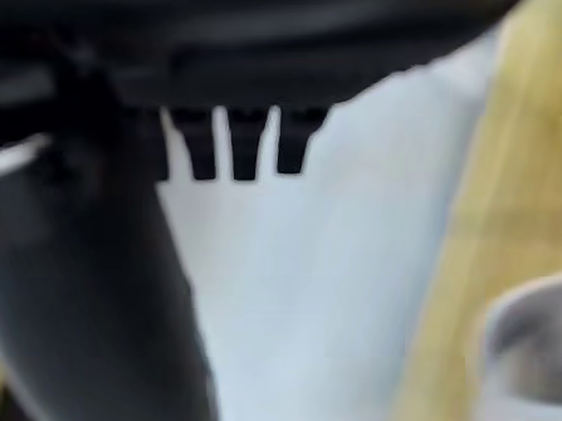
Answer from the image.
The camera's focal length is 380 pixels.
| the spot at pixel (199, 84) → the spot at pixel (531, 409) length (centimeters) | 24 |
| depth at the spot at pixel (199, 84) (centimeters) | 6 |
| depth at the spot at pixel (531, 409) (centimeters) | 21 |
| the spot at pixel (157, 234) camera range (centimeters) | 7 |
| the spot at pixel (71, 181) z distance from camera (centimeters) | 6 |
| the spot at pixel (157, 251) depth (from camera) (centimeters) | 7 |
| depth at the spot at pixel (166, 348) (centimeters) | 8 |
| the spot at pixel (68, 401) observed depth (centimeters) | 7 |
